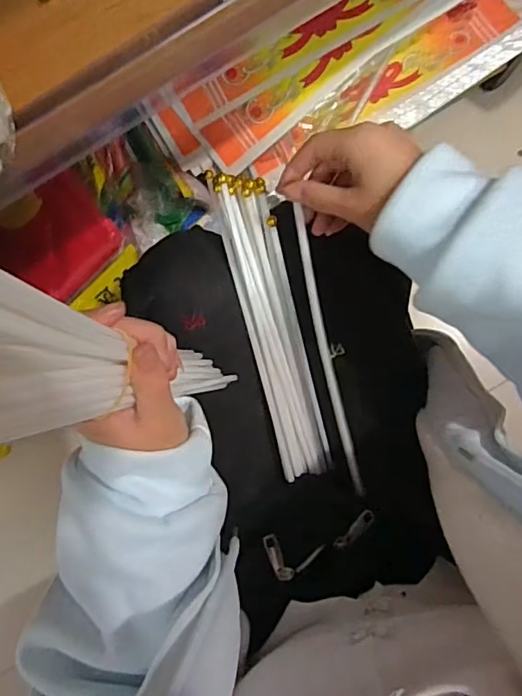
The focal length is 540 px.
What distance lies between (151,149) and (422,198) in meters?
0.417

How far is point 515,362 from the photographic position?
33.5cm

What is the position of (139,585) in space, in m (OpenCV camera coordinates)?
(-0.073, 0.142, 0.321)

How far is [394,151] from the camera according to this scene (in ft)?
1.102

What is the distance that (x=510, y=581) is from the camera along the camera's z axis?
0.251 meters

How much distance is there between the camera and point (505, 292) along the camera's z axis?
303 millimetres

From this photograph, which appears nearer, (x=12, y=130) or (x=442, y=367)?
(x=12, y=130)

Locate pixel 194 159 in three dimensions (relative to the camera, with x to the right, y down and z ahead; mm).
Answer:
(-79, -222, 630)

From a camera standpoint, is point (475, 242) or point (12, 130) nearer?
point (475, 242)

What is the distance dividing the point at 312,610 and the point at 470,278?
0.872 feet

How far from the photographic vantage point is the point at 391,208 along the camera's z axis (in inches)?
12.73

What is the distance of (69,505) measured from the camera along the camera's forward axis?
0.330m

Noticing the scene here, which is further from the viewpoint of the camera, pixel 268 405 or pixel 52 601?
pixel 268 405

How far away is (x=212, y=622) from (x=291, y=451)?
0.210m

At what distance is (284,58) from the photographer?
0.602 m

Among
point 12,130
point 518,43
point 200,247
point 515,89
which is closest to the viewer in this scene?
point 12,130

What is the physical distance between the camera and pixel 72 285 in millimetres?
643

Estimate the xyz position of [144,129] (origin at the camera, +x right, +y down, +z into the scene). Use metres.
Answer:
(-0.136, -0.255, 0.625)

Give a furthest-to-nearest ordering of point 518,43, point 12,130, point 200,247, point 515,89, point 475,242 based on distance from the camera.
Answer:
point 515,89
point 518,43
point 200,247
point 12,130
point 475,242

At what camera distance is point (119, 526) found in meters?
0.317

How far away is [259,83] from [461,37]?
26.3 cm

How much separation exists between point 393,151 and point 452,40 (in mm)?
437

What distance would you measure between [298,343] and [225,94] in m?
0.326
